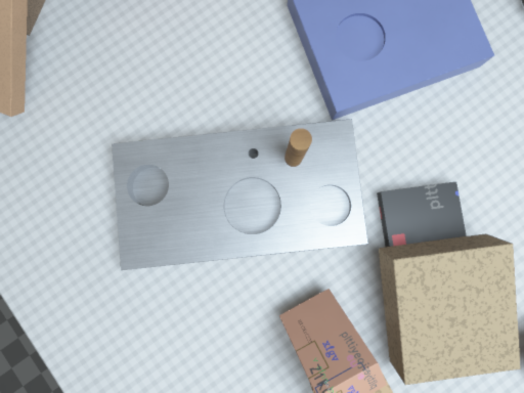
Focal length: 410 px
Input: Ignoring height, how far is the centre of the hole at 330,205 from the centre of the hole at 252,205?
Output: 61 millimeters.
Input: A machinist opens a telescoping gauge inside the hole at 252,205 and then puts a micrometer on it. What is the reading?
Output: 45 millimeters.
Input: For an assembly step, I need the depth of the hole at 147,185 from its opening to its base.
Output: 15 millimeters.
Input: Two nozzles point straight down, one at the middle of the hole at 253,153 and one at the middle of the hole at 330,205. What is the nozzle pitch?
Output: 73 millimeters.
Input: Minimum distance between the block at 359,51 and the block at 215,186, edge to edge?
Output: 6 millimeters.
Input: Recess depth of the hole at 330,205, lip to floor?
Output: 6 millimeters.
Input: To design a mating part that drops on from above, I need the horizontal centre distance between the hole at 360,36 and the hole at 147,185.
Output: 205 millimeters.
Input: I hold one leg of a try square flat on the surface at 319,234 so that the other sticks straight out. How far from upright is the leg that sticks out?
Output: 0 deg.
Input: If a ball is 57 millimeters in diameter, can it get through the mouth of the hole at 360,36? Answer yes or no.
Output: No.
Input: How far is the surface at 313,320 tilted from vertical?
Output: 38 deg.
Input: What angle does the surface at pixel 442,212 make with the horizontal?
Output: 0 deg.
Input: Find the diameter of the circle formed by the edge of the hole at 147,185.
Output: 33 millimeters.
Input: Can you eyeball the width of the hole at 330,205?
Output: 32 millimeters.
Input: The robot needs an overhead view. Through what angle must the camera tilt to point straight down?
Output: 5 deg.
